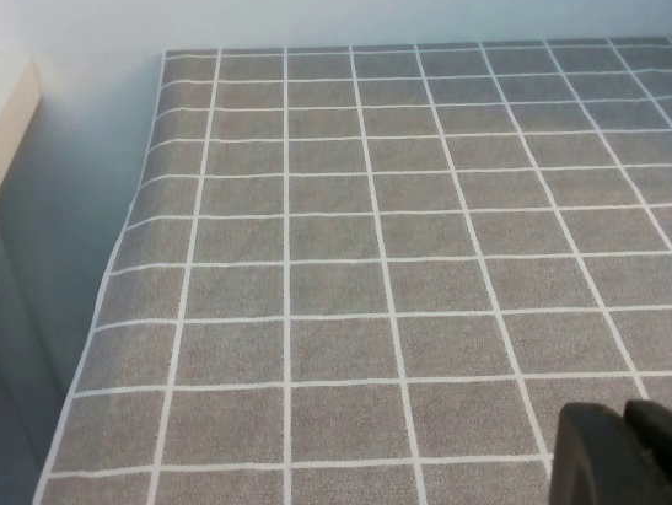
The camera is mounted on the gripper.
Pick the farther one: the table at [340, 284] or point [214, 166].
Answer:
Point [214, 166]
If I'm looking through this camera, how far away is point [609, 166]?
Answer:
46.5 centimetres
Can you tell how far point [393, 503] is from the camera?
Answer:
28.7 centimetres
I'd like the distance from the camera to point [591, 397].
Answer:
32.4 centimetres
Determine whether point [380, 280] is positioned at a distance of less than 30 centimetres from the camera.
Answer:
Nope
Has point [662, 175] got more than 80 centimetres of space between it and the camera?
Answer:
Nope
